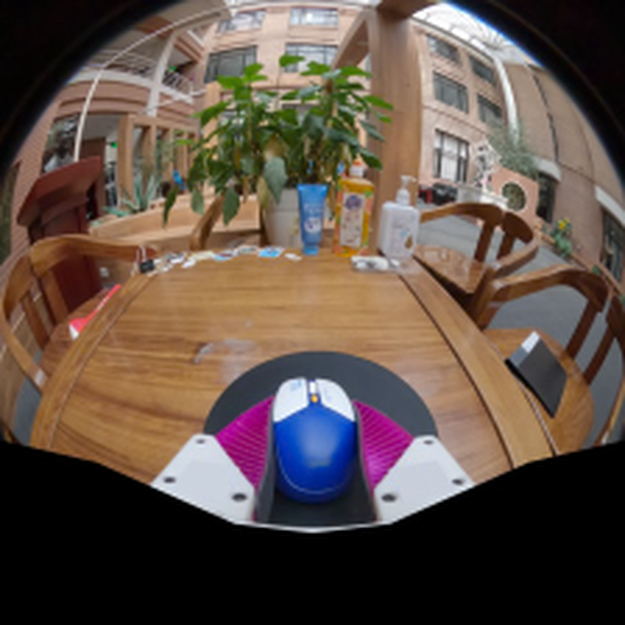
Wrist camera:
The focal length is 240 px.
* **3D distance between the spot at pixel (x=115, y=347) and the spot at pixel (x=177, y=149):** 682.2 cm
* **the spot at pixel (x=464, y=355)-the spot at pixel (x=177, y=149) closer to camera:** the spot at pixel (x=464, y=355)
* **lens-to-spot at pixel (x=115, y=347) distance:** 26.1 cm
